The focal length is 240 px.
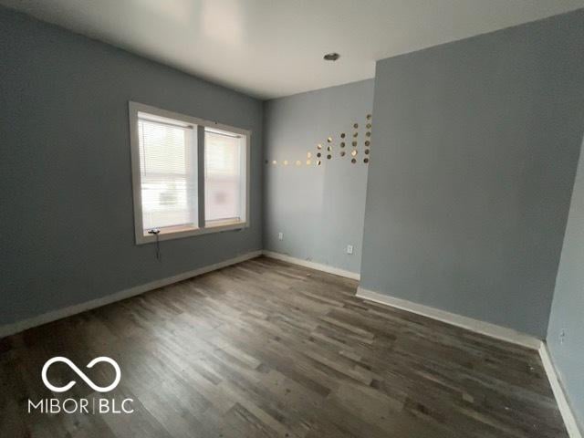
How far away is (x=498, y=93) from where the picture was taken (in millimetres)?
2012

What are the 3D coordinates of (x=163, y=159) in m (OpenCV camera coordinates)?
(-1.56, -0.73, 2.93)

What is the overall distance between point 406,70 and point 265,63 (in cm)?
149

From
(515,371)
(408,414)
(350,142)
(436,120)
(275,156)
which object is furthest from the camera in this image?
(275,156)

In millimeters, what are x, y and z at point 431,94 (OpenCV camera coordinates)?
(1317, -1179, 2287)

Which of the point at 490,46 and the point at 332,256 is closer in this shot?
the point at 490,46

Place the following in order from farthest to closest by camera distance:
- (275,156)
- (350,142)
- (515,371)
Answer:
(275,156) > (350,142) > (515,371)

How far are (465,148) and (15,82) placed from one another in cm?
377

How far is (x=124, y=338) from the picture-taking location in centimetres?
197

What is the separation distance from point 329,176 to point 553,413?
2.89 m

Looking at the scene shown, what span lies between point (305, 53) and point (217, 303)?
276 centimetres

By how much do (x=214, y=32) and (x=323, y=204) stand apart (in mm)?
2350

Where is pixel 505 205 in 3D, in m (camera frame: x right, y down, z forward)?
(1.81, -0.11, 2.04)

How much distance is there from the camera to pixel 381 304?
8.82ft

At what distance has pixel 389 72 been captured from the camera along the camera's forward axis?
2.48 metres

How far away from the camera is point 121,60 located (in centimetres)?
244

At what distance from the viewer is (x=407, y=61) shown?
238cm

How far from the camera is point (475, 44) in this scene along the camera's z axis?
207cm

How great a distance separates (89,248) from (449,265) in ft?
11.5

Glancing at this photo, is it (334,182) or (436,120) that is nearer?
(436,120)

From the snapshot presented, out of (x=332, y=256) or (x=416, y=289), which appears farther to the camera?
(x=332, y=256)

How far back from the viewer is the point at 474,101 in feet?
6.91

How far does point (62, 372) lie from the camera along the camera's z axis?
1.61m
